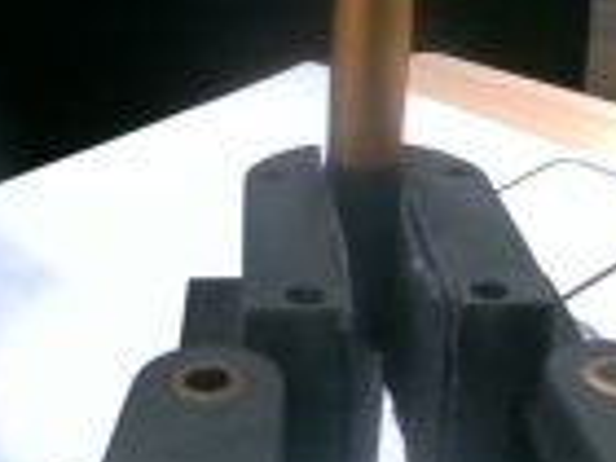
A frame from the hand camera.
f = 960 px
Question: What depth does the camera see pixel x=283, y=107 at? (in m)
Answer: Roughly 0.602 metres.

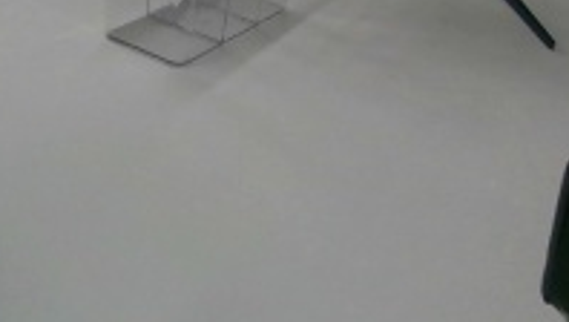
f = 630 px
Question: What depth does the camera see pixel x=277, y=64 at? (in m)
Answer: Roughly 0.369 metres.

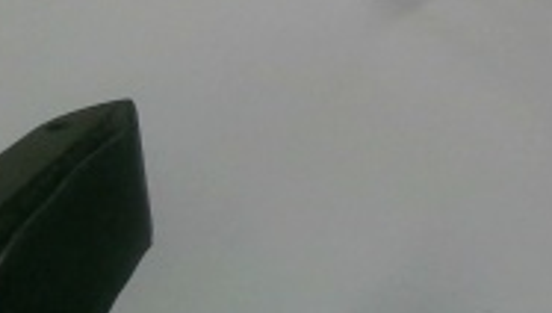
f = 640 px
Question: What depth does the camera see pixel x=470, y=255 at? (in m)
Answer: Roughly 0.201 metres.

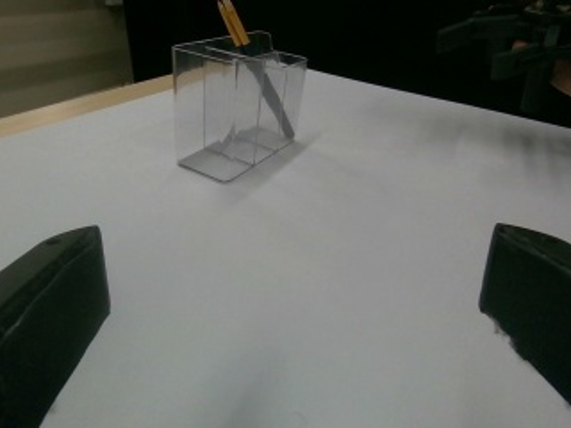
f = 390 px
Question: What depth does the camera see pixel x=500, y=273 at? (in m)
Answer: Roughly 0.093 metres.

